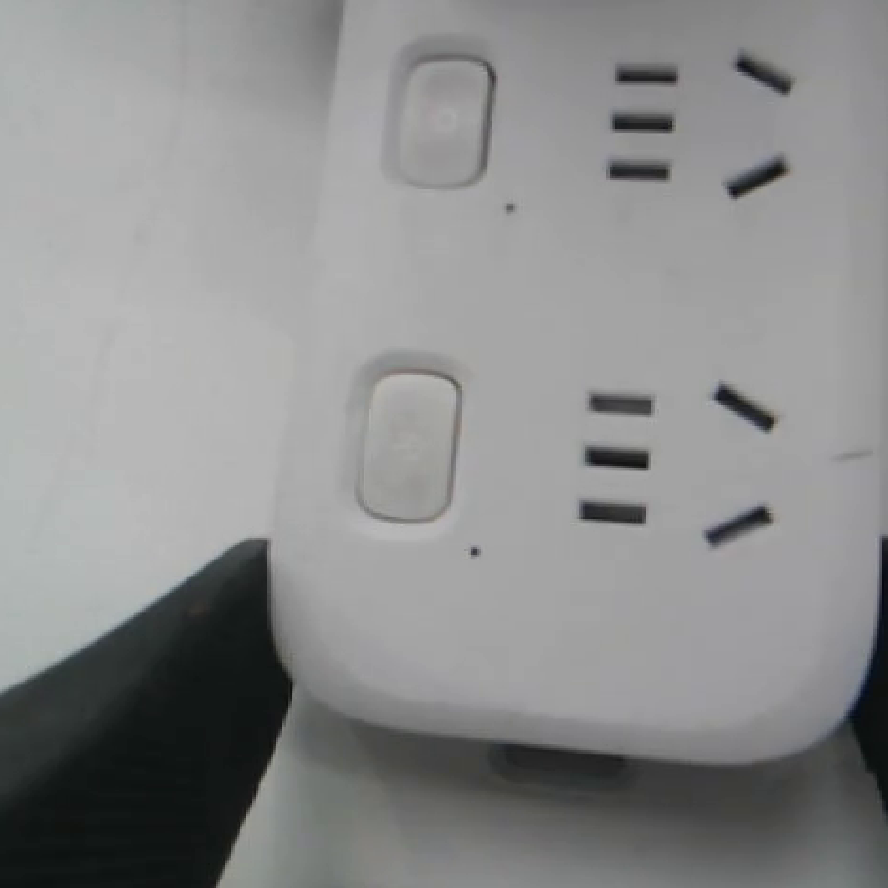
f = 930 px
[request] Next, the distance between the power strip at [576, 523] and the switch at [408, 468]. [mm] A rough figure will do. Spell it out.
[reply] Twenty-one millimetres
[request] Quick check: width of the switch at [408, 468]? [mm] A rough figure will do. Spell it out.
[reply] Eleven millimetres
[request] Give me the longest visible dimension of the switch at [408, 468]. [mm] A rough figure will do. Spell it out.
[reply] Eighteen millimetres
[request] the depth at the switch at [408, 468]? [mm] A rough figure will do. Spell it out.
[reply] One hundred eight millimetres
